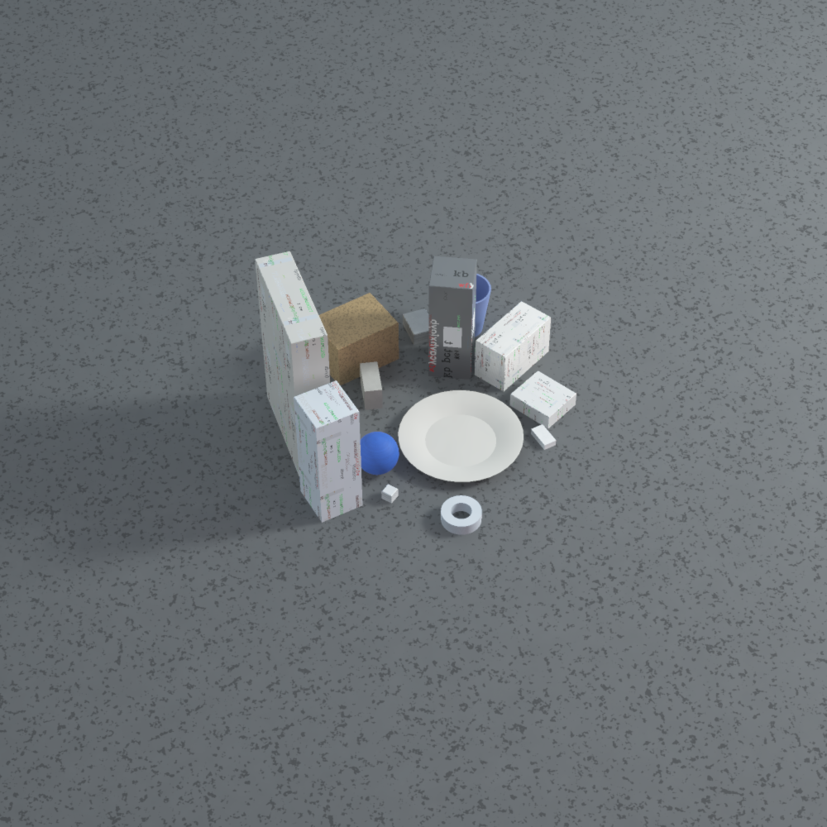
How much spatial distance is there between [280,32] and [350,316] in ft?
3.081

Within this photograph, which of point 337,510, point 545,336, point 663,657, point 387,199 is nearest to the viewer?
point 663,657

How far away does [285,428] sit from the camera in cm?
275.5

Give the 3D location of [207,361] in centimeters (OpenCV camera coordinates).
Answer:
(-33.9, -8.5, 291.7)

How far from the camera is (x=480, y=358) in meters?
2.855

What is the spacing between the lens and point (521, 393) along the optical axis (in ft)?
9.275

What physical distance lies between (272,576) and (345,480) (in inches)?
6.97

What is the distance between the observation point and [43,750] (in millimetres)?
2401

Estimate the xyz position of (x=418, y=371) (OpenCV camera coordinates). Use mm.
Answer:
(9, -68, 2899)

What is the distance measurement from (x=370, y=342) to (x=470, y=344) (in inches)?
6.42

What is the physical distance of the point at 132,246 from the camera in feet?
10.229

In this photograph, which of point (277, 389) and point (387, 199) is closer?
point (277, 389)

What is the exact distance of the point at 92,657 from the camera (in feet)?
8.227

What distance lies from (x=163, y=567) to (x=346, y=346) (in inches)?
18.54

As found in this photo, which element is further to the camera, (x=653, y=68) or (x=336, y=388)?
(x=653, y=68)

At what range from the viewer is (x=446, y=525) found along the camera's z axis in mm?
2659

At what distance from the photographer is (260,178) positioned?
10.652 feet
